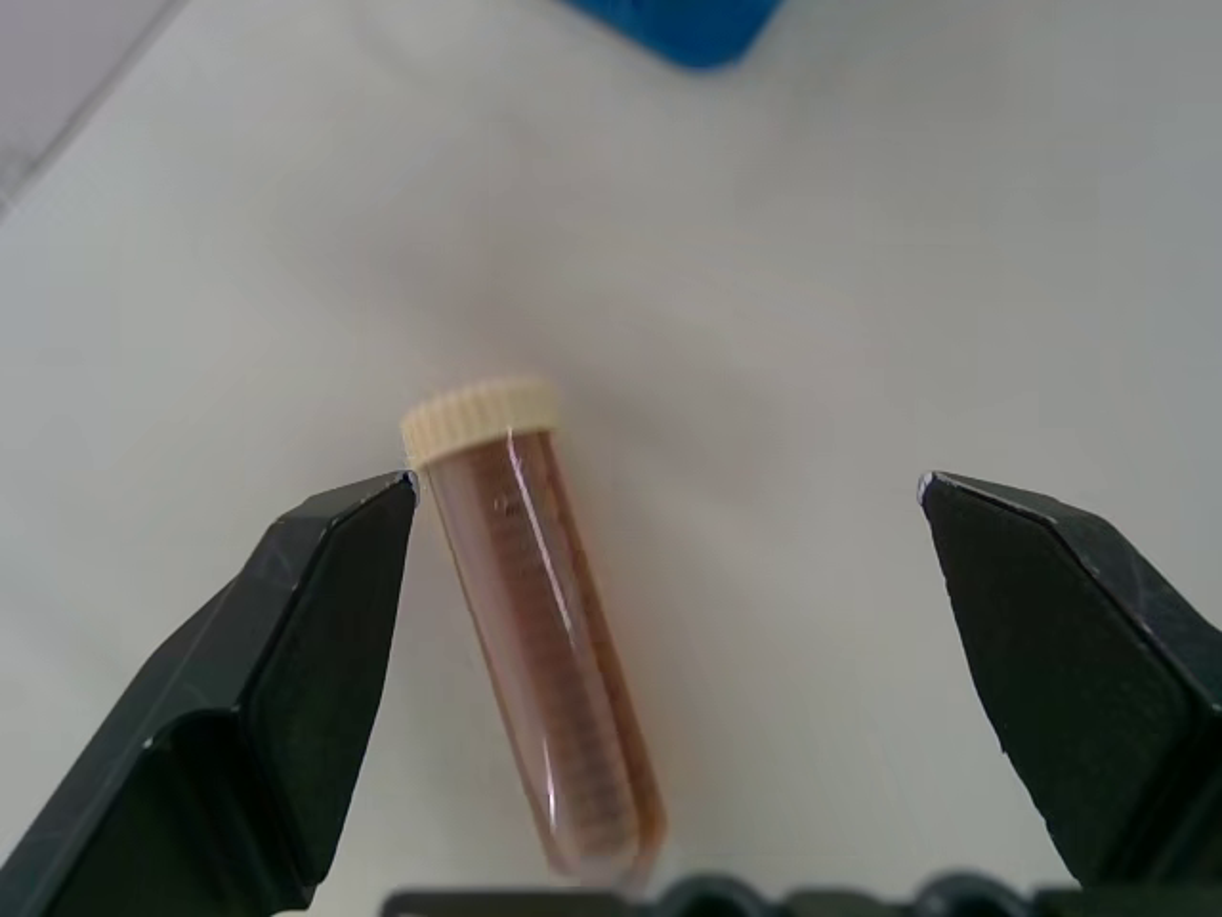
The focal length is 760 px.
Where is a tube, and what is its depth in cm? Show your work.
Location: (545, 633)
Edges: (484, 655), (606, 623)
Span in the image = √((606 − 484)² + (655 − 623)²) = 126 px
Real span ≈ 2.9 cm
Depth = focal length × real span ÷ span in the image = 760 × 2.9 ÷ 126 = 17.5 cm
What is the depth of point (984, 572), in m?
0.088
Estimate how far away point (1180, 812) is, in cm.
6.1
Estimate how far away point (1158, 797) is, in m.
0.062
